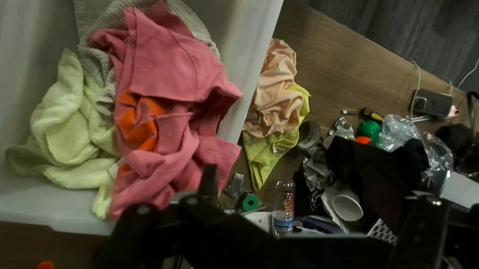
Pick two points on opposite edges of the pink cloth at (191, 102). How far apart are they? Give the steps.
Actual size ~ 15.1 cm
Edges: (115, 111), (239, 97)
Size in pixels = sqrt((239 - 115)**2 + (111 - 97)**2) = 125 px
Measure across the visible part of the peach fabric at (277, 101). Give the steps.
Actual size ~ 21.5 cm
Edges: (267, 134), (294, 52)
Size in pixels = sqrt((294 - 267)**2 + (134 - 52)**2) = 86 px
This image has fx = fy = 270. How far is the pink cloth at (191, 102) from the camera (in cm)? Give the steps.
Distance = focal length * actual size / size in pixels = 270 * 15.1 / 125 = 32.6 cm
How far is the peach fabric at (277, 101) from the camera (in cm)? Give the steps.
Distance = focal length * actual size / size in pixels = 270 * 21.5 / 86 = 67.5 cm
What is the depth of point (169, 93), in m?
0.319
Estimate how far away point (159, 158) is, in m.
0.299
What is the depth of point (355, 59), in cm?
79.5
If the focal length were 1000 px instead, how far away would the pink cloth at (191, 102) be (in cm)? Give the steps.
Distance = focal length * actual size / size in pixels = 1000 * 15.1 / 125 = 120.8 cm
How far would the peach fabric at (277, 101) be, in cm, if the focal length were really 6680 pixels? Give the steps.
Distance = focal length * actual size / size in pixels = 6680 * 21.5 / 86 = 1670.0 cm
